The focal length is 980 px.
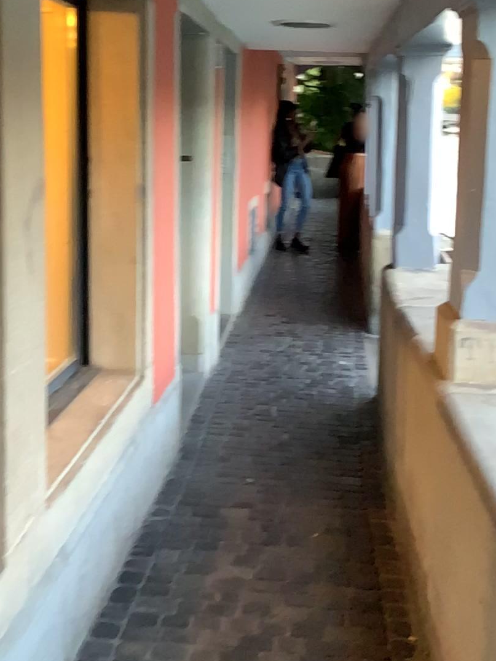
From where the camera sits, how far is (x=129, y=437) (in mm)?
3340

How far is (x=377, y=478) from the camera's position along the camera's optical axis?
412 cm

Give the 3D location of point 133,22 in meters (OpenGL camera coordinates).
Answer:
(-0.42, 1.14, -3.54)

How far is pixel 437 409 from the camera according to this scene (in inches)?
113

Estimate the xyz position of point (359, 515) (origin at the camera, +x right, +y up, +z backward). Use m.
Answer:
(0.42, -0.69, -3.73)

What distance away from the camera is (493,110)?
9.13 feet

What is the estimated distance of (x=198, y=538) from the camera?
3.44 metres

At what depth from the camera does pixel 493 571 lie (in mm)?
1920

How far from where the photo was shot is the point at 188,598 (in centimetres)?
302

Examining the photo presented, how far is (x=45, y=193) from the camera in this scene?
3232 mm

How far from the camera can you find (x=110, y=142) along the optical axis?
3540 mm

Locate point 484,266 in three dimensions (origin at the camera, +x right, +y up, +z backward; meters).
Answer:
(0.70, 0.19, -2.90)
